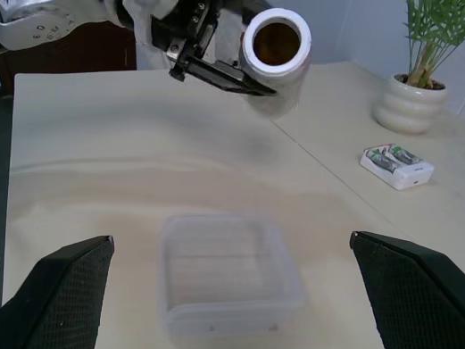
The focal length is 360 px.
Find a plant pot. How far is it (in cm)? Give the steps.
Position in the image: (407, 109)
Opposite edges: (385, 92), (436, 116)
Size in pixels = sqrt((436 - 385)**2 + (116 - 92)**2) = 56 px
True size ~ 9.6 cm
Distance from the camera = focal length * true size / size in pixels = 360 * 9.6 / 56 = 61.7 cm
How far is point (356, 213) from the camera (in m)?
0.430
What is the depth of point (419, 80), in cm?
62.6
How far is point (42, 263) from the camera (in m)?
0.075
